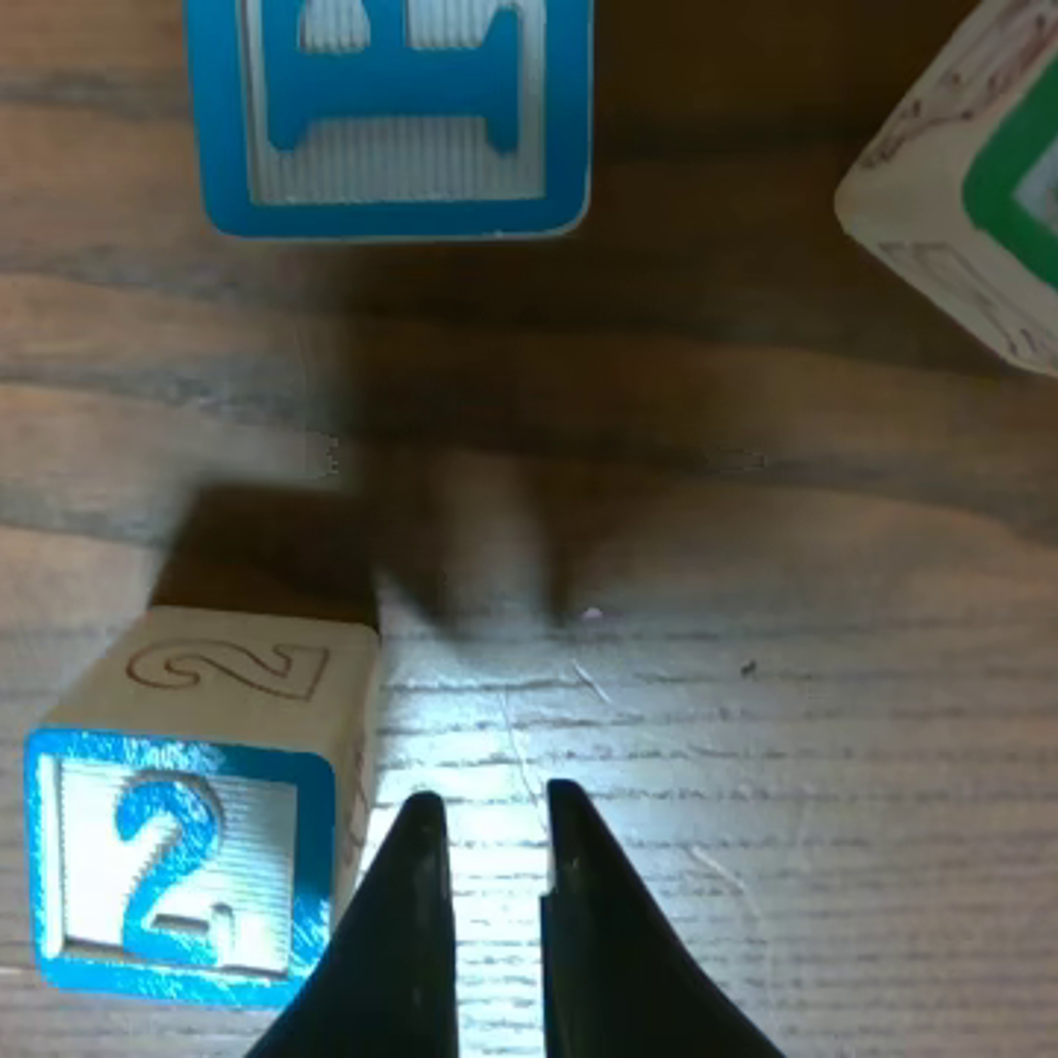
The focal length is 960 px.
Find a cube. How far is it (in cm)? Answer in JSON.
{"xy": [198, 753], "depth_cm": 8.7}
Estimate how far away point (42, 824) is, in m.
0.090
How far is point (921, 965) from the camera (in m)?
0.126
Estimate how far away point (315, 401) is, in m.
0.108
